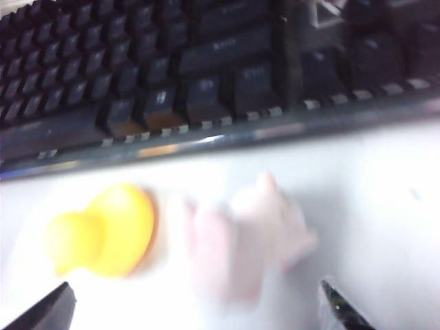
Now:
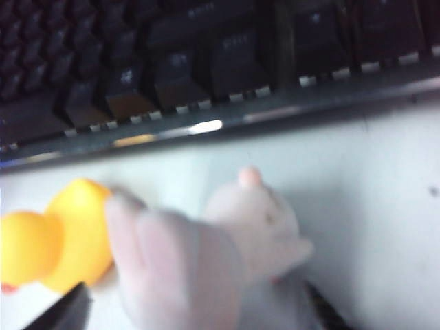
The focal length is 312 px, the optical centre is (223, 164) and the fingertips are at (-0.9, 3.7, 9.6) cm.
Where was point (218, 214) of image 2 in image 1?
[242, 210]
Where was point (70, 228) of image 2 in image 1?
[111, 224]
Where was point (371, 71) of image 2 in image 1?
[364, 99]
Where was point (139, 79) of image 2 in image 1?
[173, 99]
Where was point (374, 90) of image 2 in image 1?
[366, 113]
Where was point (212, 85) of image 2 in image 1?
[235, 106]
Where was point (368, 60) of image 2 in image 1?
[360, 89]
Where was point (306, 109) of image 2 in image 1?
[311, 127]
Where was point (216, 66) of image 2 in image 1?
[239, 91]
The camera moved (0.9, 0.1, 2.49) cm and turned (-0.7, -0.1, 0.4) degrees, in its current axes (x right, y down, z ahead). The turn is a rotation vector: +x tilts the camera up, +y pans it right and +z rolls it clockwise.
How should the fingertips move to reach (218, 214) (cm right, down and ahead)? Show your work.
Match in image 1: (242, 210)
Lens distortion: small
Without the rotation = (242, 210) rotated by (0.7, 0.1, -0.4) degrees = (243, 206)
Parallax in x = 243 - 218 = 25 px
Pixels from centre = 243 - 223 = 20 px
Depth = (focal length * move right - pixels from centre * move ahead) / parallax = (312 * 0.9 - 20 * 2.49) / 25 = (280.8 - 49.8) / 25 = 231 / 25 = 9.2 cm
Right of the camera = (x - centre x) * depth / focal length = (218 - 223) * 9.2 / 312 = -0.1 cm
Down from the camera = (y - centre y) * depth / focal length = (214 - 164) * 9.2 / 312 = 1.5 cm
Offset = (right, down, depth) - fingertips = (-0.1, 1.5, 9.2) - (-0.9, 3.7, 9.6) = (0.8, -2.2, -0.4) cm
Would closing now pinch that exact spot? no
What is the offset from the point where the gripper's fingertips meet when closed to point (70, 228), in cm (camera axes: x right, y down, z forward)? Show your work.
Match in image 1: (111, 224)
Lens distortion: small
Without the rotation = (111, 224) rotated by (0.7, 0.1, -0.4) degrees = (112, 221)
Parallax in x = 112 - 70 = 42 px
Pixels from centre = 112 - 223 = -111 px
Depth = (focal length * move right - pixels from centre * move ahead) / parallax = (312 * 0.9 - (-111) * 2.49) / 42 = (280.8 - (-276.39)) / 42 = 557.19 / 42 = 13.3 cm
Right of the camera = (x - centre x) * depth / focal length = (70 - 223) * 13.3 / 312 = -6.5 cm
Down from the camera = (y - centre y) * depth / focal length = (228 - 164) * 13.3 / 312 = 2.7 cm
Offset = (right, down, depth) - fingertips = (-6.5, 2.7, 13.3) - (-0.9, 3.7, 9.6) = (-5.6, -1.0, 3.7) cm
Would closing now pinch that exact spot? no
